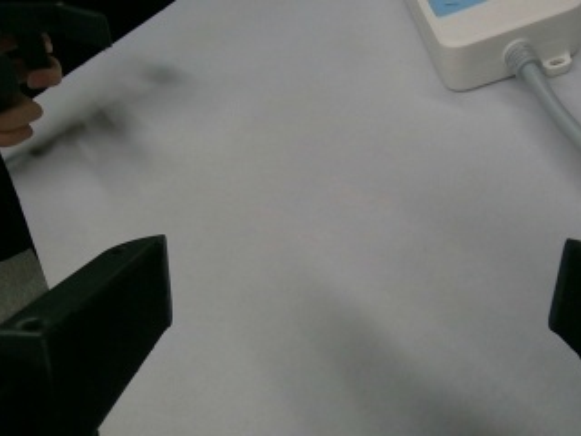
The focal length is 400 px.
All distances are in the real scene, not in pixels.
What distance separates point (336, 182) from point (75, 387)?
6.43 inches

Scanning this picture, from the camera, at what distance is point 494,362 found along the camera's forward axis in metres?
0.127

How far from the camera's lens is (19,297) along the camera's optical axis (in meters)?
1.339

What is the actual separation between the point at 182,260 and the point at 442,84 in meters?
0.177

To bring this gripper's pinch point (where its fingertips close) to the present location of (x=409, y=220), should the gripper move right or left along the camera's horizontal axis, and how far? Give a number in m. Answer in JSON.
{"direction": "right", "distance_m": 0.037}

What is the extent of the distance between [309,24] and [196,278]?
24.4cm

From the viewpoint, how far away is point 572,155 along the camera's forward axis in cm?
15.9

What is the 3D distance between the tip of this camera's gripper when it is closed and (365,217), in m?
0.078

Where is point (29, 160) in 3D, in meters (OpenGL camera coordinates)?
(-0.253, 0.056, -0.402)

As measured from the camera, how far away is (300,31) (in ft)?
1.099

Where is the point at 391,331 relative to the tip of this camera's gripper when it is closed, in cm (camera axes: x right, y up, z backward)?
(2.2, -3.7, -3.7)

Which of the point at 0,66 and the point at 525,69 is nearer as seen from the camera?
the point at 525,69

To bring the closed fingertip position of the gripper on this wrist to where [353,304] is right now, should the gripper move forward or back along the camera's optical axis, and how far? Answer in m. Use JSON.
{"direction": "forward", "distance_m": 0.051}

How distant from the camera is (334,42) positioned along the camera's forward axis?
0.983ft

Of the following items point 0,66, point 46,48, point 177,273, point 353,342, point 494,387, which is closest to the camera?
point 494,387

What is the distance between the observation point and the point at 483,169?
174 mm

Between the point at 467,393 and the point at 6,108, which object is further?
the point at 6,108

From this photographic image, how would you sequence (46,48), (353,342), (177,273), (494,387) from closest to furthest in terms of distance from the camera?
(494,387), (353,342), (177,273), (46,48)

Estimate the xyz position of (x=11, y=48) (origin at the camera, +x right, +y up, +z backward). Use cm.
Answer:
(-21.5, 13.2, -32.0)

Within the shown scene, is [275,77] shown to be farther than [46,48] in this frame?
No

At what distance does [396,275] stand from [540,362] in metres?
0.059

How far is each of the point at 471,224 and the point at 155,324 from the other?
130mm

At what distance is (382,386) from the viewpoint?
138 mm

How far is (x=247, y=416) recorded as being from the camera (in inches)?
6.03

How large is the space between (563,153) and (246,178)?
0.544ft

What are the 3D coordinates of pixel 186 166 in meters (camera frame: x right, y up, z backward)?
(-0.072, 0.036, -0.281)

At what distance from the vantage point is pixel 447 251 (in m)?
0.158
